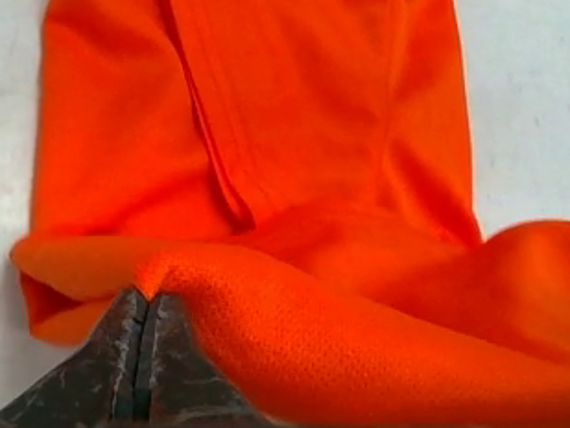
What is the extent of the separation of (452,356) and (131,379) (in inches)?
3.79

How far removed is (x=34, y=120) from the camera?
0.303 m

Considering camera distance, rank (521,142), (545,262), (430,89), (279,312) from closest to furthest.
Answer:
(279,312) → (545,262) → (430,89) → (521,142)

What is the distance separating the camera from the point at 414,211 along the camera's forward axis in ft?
1.193

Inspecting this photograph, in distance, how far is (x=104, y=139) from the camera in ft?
1.002

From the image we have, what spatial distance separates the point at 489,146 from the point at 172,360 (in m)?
0.346

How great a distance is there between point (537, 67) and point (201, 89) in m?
0.229

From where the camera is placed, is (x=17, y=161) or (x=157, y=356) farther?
(x=17, y=161)

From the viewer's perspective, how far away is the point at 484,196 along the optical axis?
40.6 centimetres

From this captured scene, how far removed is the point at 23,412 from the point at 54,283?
0.608 feet

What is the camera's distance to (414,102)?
1.260 feet

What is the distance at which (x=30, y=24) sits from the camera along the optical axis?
316mm

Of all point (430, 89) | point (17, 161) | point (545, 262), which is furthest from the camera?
point (430, 89)

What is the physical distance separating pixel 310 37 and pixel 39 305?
188mm

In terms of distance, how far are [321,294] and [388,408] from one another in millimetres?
29

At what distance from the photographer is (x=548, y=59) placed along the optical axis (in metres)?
0.464

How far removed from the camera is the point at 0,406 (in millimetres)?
263

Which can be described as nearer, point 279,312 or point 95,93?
point 279,312

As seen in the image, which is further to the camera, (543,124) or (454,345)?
(543,124)

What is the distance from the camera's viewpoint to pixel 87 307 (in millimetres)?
255

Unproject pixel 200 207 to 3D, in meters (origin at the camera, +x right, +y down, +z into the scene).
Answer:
(-0.038, -0.003, 0.318)

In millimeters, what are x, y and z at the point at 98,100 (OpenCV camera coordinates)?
(-81, -50, 310)

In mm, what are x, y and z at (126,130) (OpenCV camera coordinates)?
(-69, -37, 310)
